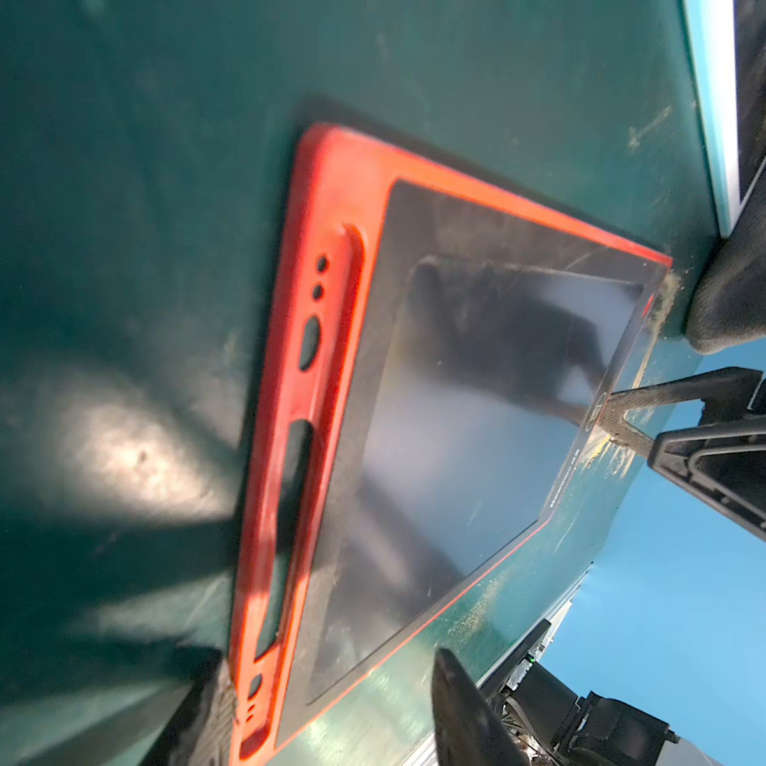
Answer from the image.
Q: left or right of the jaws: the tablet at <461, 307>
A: right
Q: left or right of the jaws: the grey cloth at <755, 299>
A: right
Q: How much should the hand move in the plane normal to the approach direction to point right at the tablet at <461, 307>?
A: In the gripper frame, pointing the fingers straight at the tablet at <461, 307> calls for a shift of 27 mm to the right and 65 mm up.
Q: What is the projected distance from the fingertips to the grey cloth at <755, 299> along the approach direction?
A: 199 mm along the approach axis.
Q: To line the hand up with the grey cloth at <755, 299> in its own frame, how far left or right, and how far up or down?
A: It's 258 mm to the right and 26 mm up in the gripper's frame.
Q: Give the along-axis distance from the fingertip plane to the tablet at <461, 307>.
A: Something like 28 mm.
